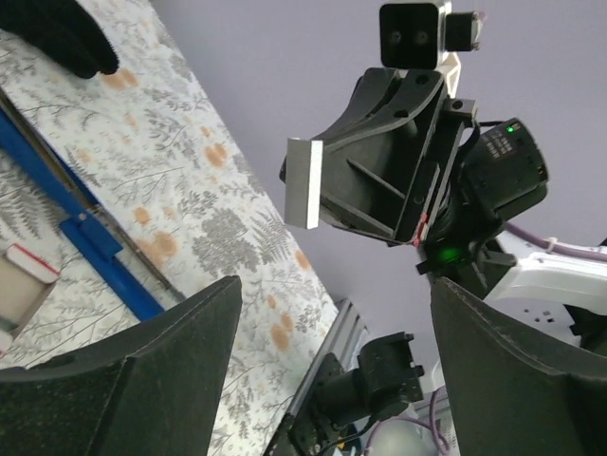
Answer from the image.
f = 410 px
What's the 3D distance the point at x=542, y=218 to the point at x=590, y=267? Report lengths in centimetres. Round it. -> It's about 37 cm.
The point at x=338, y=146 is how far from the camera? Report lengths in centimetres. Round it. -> It's roughly 19 cm from the lens.
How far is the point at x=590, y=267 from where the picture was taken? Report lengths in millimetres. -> 372 mm, roughly.
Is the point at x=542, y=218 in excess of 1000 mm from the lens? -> no
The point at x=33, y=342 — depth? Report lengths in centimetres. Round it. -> The depth is 30 cm.
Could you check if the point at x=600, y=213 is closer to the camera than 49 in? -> yes
